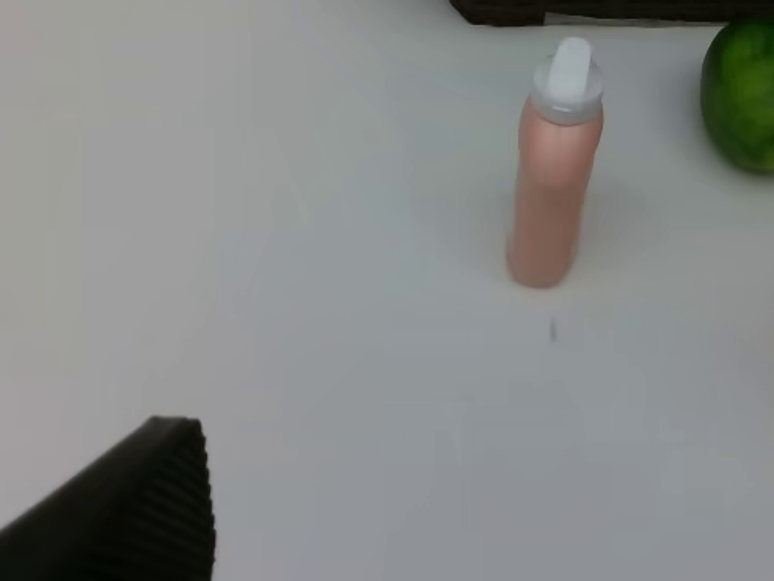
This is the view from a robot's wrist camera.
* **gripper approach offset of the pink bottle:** 23.4 centimetres
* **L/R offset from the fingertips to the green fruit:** right by 12.6 centimetres
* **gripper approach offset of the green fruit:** 32.7 centimetres
